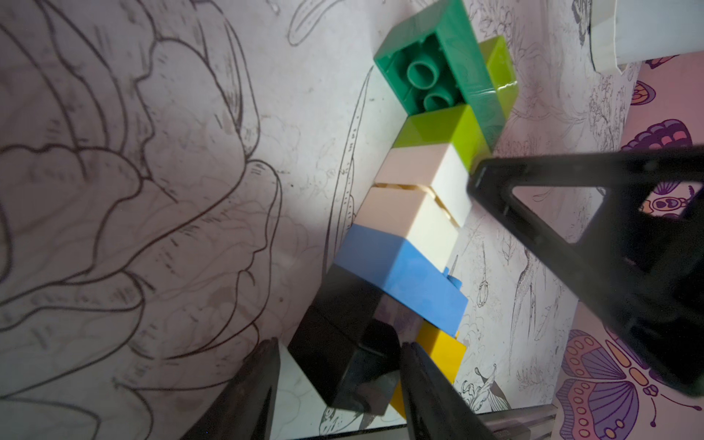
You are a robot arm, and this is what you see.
- forward distance from fingertips along the gripper's pointing direction to the yellow leg at (441, 350) (m): 0.009
- gripper tip distance to the black leg at (334, 365) (m): 0.011
- the yellow leg at (441, 350) offset from gripper (L/R) (m; positive means right): +0.044
